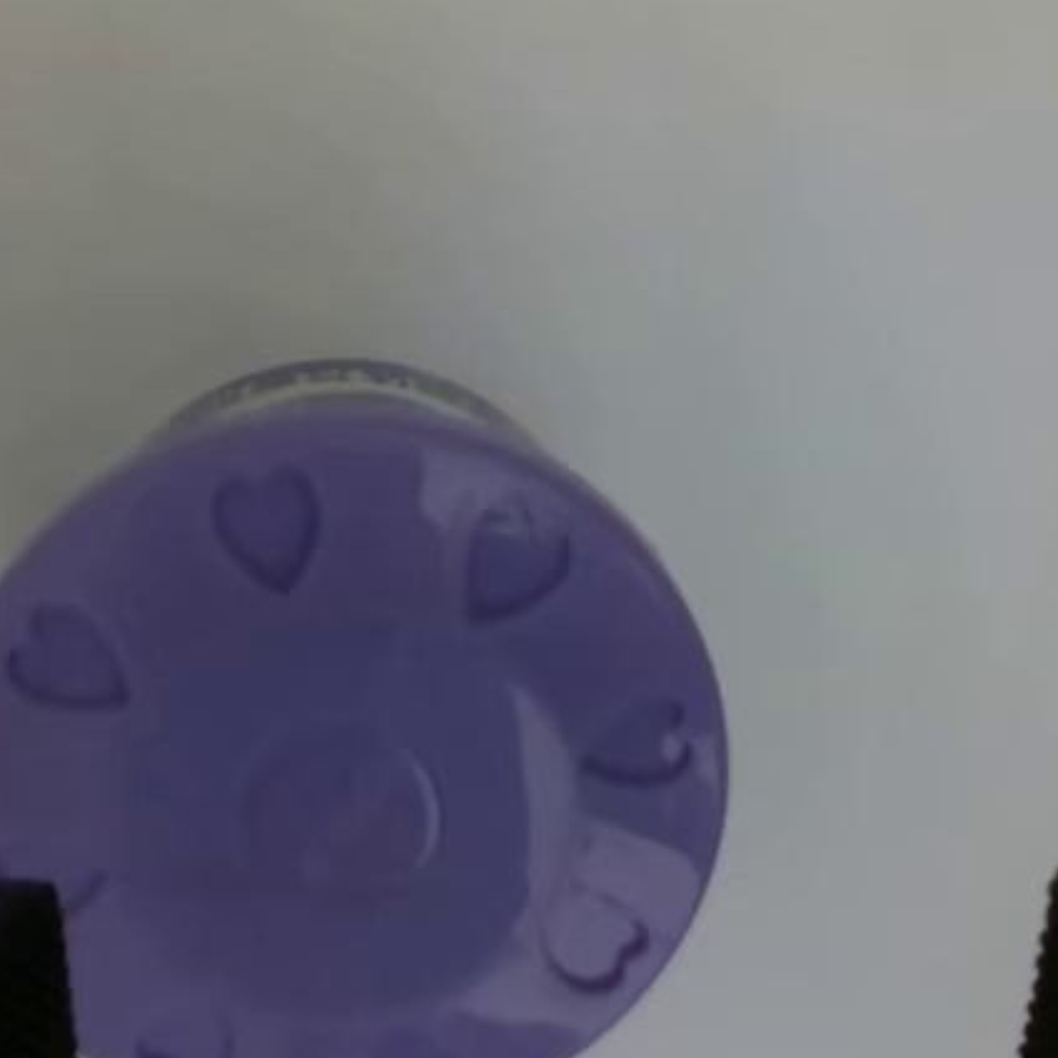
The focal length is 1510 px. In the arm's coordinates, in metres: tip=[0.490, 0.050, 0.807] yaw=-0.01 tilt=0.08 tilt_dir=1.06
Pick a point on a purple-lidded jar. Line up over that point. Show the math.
Purple-lidded jar: at (335, 787)
Spot straight below the gripper: (531, 843)
Gap right in the image ≈ -0.017 m
Gap up in the image ≈ 0.007 m
Image right, in the arm's axes = (cos(yaw), sin(yaw)) = (cos(-0.01), sin(-0.01)) = (1.000, -0.010)
Image up, in the arm's axes = (-sin(yaw), cos(yaw)) = (0.010, 1.000)
Move = gap right × image right + gap up × image up = -0.017 × (1.000, -0.010) + 0.007 × (0.010, 1.000) = (-0.017, 0.007) m
Target = tip + move = (0.490, 0.050) + (-0.017, 0.007) = (0.473, 0.057) m
Length of the move = √((-0.017)² + 0.007²) = 0.018 m
Lined up before the move (within 0.02 m)? 0.018 < 0.02, so yes
